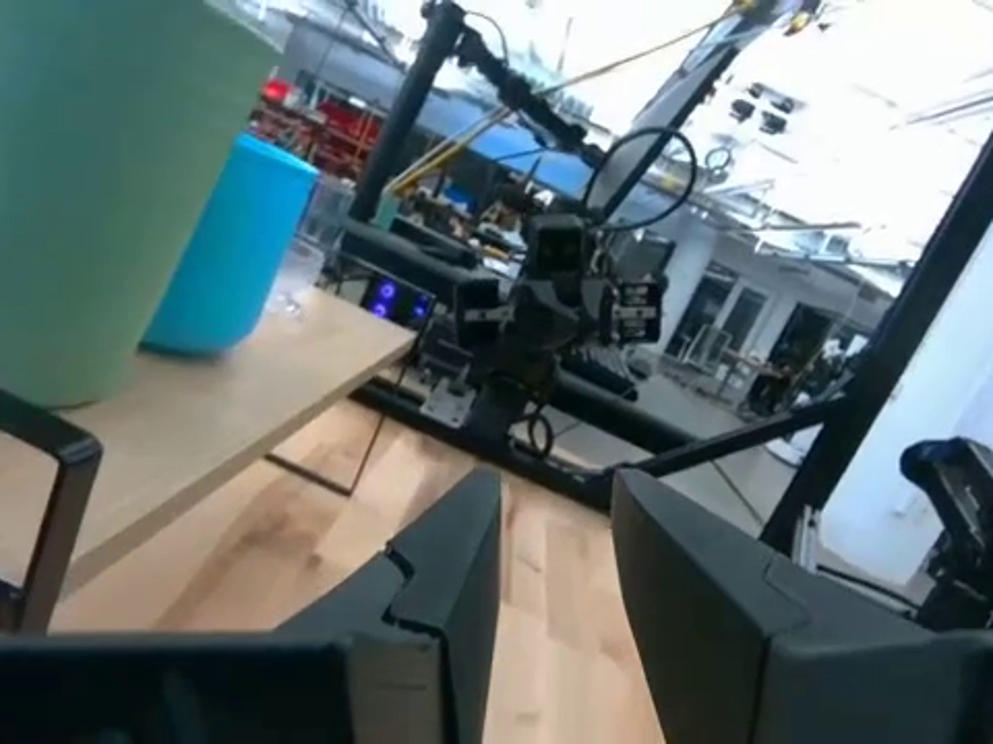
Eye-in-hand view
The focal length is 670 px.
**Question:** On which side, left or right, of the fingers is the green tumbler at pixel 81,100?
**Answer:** Left.

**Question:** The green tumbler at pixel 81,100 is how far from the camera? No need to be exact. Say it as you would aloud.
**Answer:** Seventeen centimetres.

